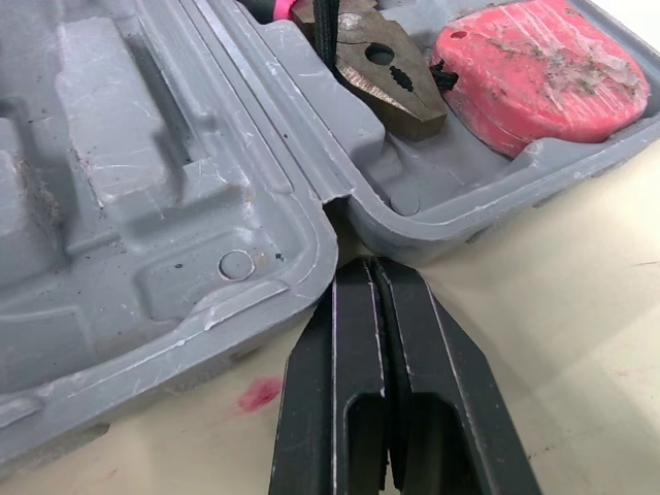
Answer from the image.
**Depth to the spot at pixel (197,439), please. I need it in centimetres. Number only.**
8.1

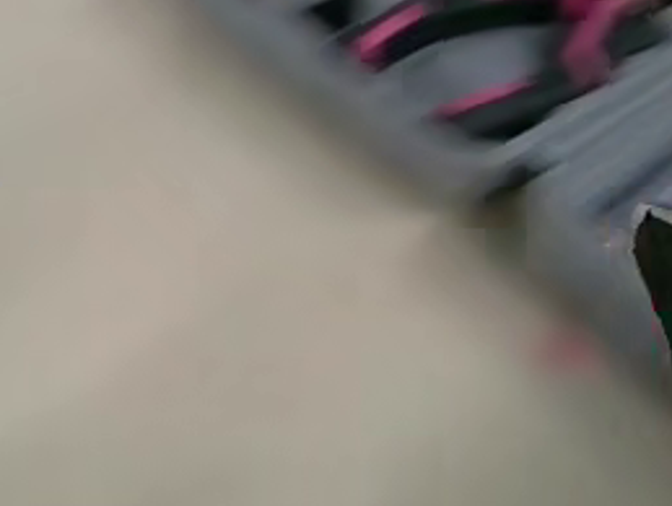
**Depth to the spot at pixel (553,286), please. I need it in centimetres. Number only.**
22.9

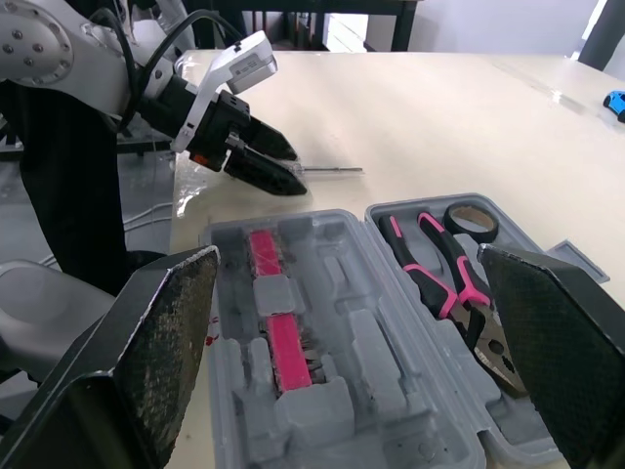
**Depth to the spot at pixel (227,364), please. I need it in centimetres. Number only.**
20.2

